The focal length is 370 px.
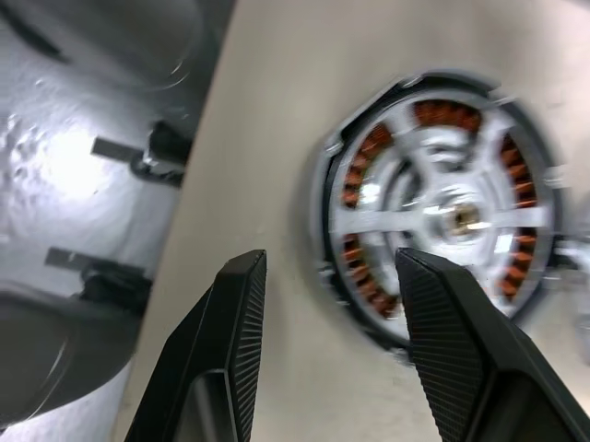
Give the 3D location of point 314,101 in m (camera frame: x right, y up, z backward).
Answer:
(0.008, 0.043, -0.132)

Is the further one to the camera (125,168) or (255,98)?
(125,168)

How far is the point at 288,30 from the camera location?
0.438 ft

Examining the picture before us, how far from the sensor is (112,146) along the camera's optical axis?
75.9 cm

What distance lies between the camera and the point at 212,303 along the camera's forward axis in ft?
0.24

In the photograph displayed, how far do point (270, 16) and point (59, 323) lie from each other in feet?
0.85

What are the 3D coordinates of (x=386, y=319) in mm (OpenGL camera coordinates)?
(30, -31, -118)

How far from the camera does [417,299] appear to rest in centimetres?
8.5

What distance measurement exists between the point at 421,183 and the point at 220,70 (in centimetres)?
8.0

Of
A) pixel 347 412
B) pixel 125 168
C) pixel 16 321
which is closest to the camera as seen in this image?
pixel 347 412

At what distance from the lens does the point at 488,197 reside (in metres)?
0.13

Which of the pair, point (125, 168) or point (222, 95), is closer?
point (222, 95)

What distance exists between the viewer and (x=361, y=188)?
12.2 cm

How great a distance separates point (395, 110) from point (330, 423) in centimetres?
10.4

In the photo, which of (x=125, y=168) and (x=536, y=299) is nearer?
(x=536, y=299)

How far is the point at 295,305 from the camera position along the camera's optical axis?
0.12 meters

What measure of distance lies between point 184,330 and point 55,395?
10.47 inches

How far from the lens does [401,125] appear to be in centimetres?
12.4

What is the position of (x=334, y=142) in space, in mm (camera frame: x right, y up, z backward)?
(14, 27, -123)

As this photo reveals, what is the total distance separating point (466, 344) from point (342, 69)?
10.6 centimetres

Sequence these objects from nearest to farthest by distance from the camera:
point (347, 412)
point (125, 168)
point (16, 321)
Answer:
point (347, 412) < point (16, 321) < point (125, 168)

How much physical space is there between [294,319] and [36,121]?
83.3cm

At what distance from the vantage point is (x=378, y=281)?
120 mm
